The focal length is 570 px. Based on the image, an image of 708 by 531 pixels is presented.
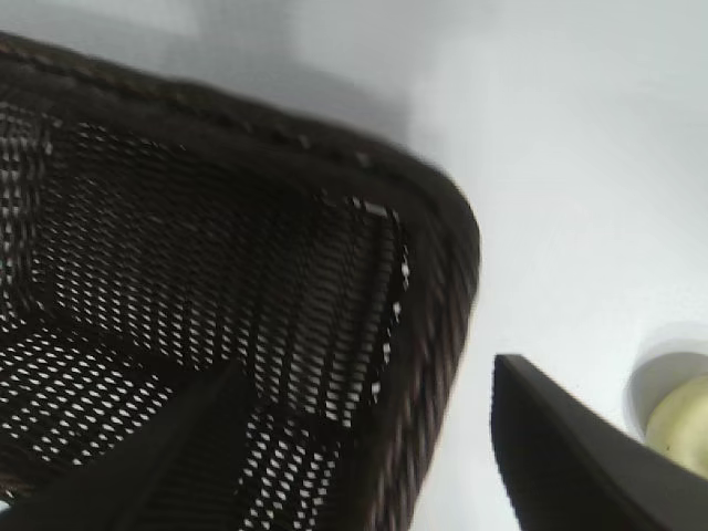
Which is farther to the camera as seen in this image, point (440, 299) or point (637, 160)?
point (637, 160)

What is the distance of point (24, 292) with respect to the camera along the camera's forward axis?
334 millimetres

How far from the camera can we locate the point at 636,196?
270mm

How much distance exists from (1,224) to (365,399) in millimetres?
220

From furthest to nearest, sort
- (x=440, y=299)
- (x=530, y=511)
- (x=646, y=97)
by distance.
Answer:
1. (x=646, y=97)
2. (x=440, y=299)
3. (x=530, y=511)

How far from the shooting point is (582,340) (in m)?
0.278

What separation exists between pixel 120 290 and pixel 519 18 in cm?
25.6

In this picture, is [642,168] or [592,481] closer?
[592,481]

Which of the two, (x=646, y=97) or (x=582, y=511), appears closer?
(x=582, y=511)

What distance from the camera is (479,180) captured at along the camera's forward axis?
0.283 meters

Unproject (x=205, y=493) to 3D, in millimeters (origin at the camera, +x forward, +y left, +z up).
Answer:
(95, 25, -40)

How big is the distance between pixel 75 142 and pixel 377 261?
0.607 ft

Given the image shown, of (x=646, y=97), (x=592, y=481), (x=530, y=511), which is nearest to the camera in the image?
(x=592, y=481)

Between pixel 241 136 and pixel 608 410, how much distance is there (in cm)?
21.5

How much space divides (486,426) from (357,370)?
0.233ft

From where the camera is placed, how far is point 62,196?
327 millimetres

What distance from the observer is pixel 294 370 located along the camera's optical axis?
30.4 centimetres

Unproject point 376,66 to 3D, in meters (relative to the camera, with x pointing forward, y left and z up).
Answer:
(0.291, -0.010, 0.095)

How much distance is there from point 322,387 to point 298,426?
1.01 inches

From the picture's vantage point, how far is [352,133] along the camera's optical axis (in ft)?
0.965

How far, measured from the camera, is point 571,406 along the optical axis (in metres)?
0.095

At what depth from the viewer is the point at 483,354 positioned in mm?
287

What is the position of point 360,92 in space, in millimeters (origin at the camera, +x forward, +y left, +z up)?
(293, -1, 83)
